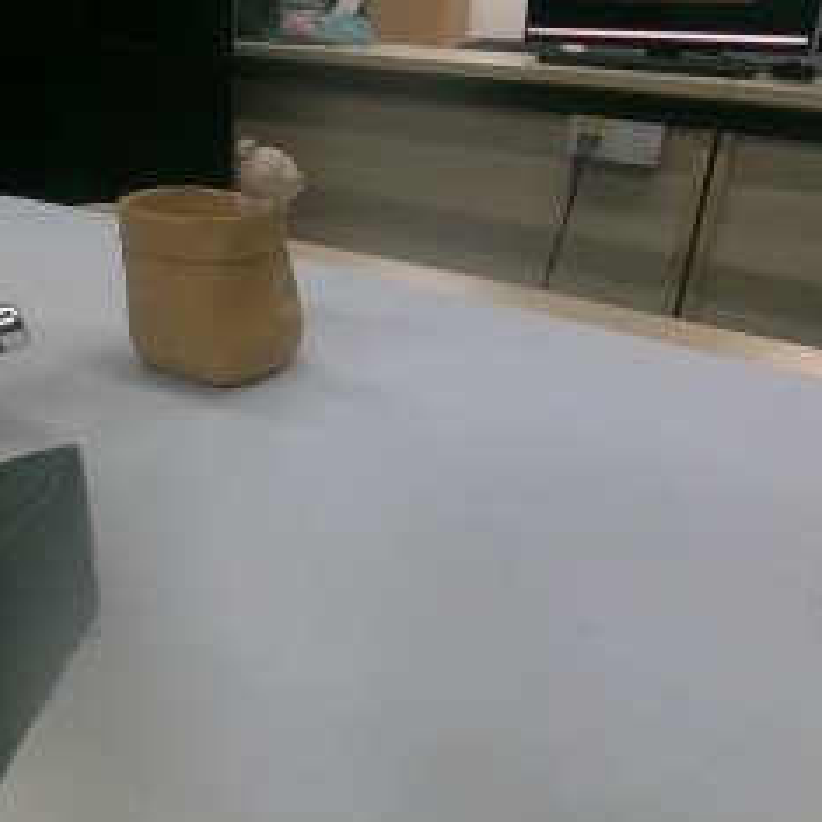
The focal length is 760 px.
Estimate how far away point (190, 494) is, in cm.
27.9
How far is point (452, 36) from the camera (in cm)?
219.7
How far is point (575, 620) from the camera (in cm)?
23.0
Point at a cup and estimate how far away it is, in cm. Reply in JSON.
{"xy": [208, 260], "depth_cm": 32.7}
